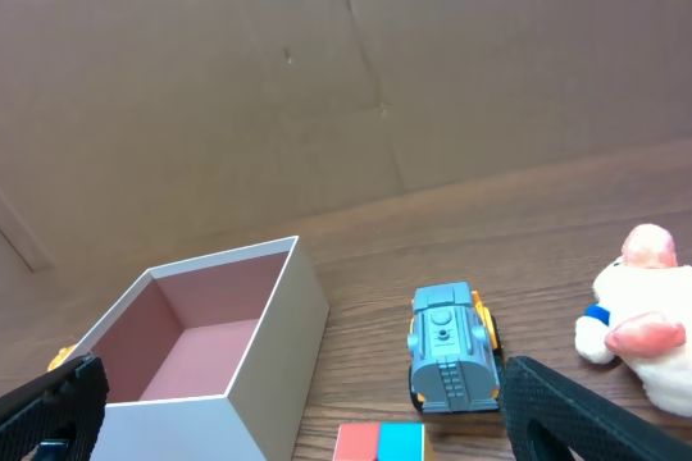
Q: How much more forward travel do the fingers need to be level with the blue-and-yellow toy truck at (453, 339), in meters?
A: In the gripper's forward direction, the gap from the tips to the blue-and-yellow toy truck at (453, 339) measures 0.127 m.
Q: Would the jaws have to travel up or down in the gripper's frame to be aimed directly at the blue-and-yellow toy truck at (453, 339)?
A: To aim directly at the blue-and-yellow toy truck at (453, 339), the end effector must shift, in its own frame, down.
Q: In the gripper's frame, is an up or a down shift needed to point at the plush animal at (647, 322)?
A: In the end effector's frame, pointing straight at the plush animal at (647, 322) requires the gripper to move down.
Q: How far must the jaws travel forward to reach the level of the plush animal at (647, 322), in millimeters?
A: For the fingertips to be even with the plush animal at (647, 322), the arm must advance 108 mm.
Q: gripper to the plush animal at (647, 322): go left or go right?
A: Compared with the jaws, the plush animal at (647, 322) is off to the right.
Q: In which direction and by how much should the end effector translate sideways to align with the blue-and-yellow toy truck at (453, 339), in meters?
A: Taken left-right from the claw, the blue-and-yellow toy truck at (453, 339) is located 0.092 m to the right.
